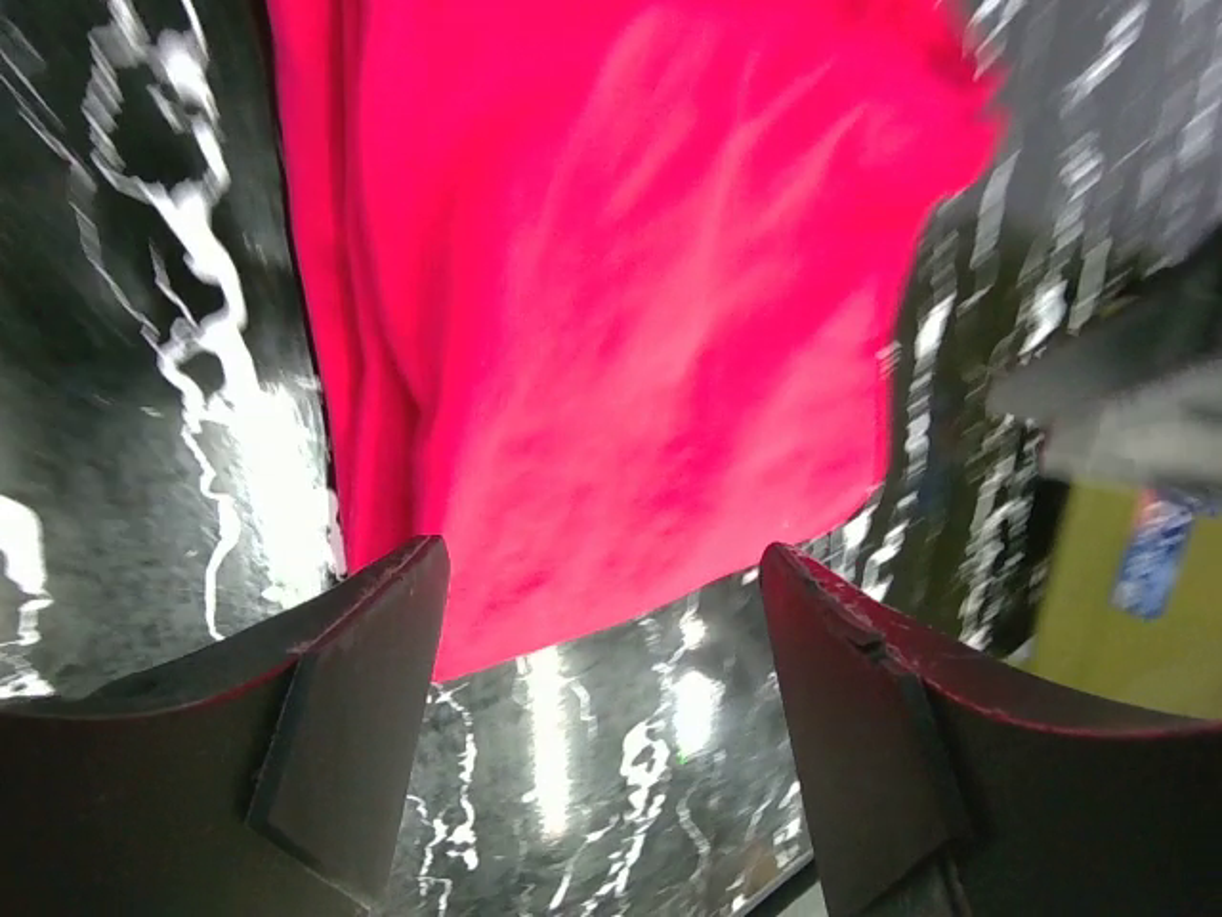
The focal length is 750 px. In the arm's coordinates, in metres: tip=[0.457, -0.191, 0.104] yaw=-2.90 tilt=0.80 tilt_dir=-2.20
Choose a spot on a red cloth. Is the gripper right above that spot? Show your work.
Red cloth: at (604, 237)
Going straight down, the gripper lands at: (451, 461)
Error right in the picture: about 0.051 m
Error up in the picture: about 0.055 m
Picture right, in the arm's axes = (cos(yaw), sin(yaw)) = (cos(-2.90), sin(-2.90)) = (-0.971, -0.239)
Picture up, in the arm's axes = (-sin(yaw), cos(yaw)) = (0.239, -0.971)
Move = error right * picture right + error up * picture up = 0.051 * (-0.971, -0.239) + 0.055 * (0.239, -0.971) = (-0.036, -0.066) m
Target = tip + move = (0.457, -0.191) + (-0.036, -0.066) = (0.421, -0.257) m
Distance to move = sqrt((-0.036)^2 + (-0.066)^2) = 0.075 m
Lined up (within 0.02 m)? 0.075 >= 0.02, so no
